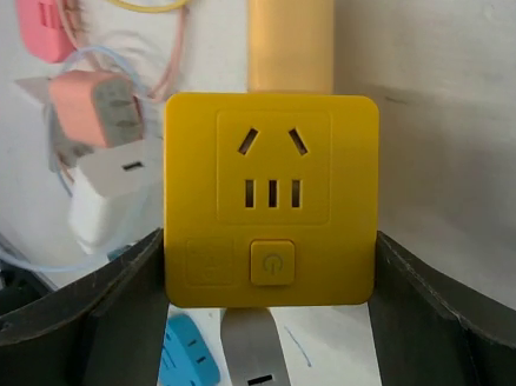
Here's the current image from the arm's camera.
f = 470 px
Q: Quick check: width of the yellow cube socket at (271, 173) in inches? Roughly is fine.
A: roughly 2 inches
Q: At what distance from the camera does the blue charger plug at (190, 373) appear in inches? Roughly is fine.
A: roughly 12 inches
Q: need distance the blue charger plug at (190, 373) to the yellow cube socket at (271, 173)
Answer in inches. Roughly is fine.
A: roughly 9 inches
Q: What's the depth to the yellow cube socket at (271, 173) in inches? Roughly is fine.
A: roughly 5 inches
